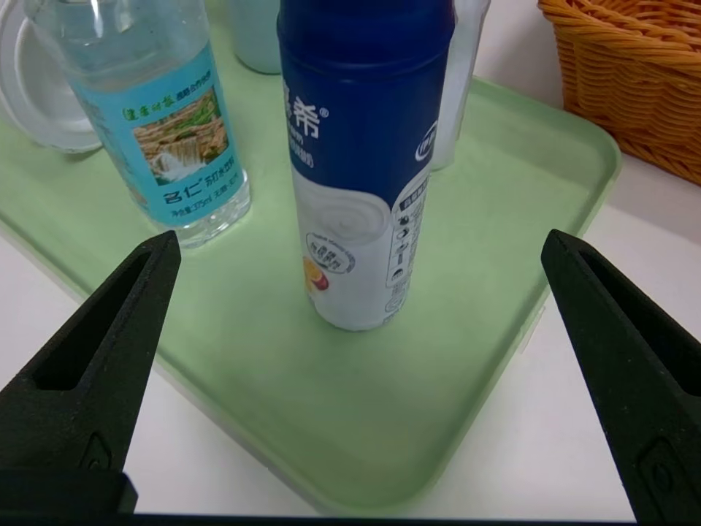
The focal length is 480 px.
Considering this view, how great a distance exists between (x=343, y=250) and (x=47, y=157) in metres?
0.244

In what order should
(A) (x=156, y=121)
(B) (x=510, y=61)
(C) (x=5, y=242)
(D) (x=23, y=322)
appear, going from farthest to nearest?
(B) (x=510, y=61)
(C) (x=5, y=242)
(D) (x=23, y=322)
(A) (x=156, y=121)

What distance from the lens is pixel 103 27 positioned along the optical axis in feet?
0.516

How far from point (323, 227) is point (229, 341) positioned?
3.78 inches

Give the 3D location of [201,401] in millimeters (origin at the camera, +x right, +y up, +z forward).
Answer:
(-69, -64, 213)

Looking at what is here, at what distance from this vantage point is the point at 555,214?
272 mm

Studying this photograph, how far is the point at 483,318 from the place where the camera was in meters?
0.237

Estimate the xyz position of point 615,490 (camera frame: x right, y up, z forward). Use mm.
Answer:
(107, -92, 197)

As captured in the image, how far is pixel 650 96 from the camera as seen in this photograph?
0.252 meters

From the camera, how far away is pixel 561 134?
303mm

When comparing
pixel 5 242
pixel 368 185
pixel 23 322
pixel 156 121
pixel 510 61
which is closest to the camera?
pixel 368 185

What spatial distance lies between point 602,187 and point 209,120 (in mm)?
215

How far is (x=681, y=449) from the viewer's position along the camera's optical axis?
72 mm

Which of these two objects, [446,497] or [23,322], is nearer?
[446,497]

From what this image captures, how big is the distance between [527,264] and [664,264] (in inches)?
2.82

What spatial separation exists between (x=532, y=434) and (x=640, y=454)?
0.137 metres

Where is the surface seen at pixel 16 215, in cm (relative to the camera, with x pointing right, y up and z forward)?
(-20.3, 2.9, 27.3)

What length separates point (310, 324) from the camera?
0.235 metres

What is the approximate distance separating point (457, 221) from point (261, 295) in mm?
116

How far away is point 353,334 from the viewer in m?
0.232

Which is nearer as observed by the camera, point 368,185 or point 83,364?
point 83,364

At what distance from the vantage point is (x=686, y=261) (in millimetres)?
258

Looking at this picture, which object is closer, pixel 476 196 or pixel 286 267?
pixel 286 267
